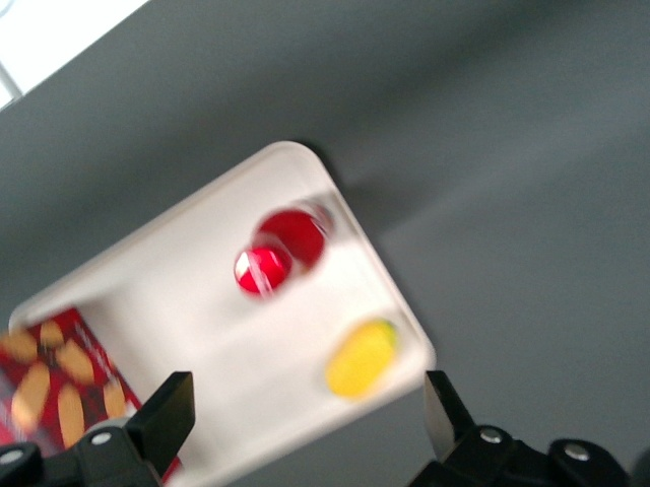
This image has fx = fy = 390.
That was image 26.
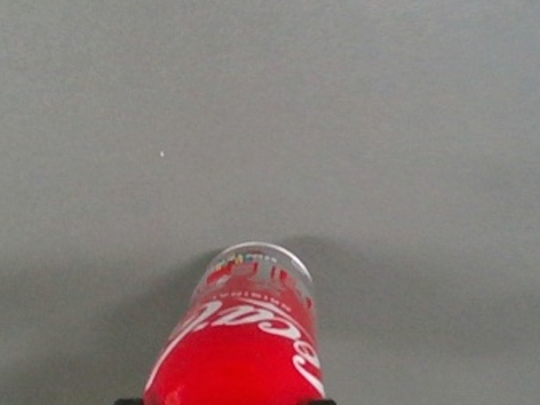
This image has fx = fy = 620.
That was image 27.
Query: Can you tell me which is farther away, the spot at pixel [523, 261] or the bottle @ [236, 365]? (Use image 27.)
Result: The spot at pixel [523, 261]
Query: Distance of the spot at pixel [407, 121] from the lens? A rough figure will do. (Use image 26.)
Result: Approximately 36 centimetres
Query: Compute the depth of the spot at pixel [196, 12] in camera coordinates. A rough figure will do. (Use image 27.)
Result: Approximately 29 centimetres
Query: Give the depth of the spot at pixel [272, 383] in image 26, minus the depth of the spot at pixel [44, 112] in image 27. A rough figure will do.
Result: 11 centimetres
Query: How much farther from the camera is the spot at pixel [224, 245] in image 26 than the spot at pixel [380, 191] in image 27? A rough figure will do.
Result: 7 centimetres
